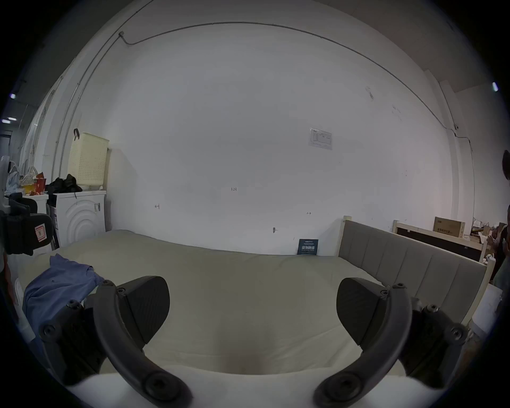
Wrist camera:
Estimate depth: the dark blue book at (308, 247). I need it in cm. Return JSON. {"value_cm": 117.8}
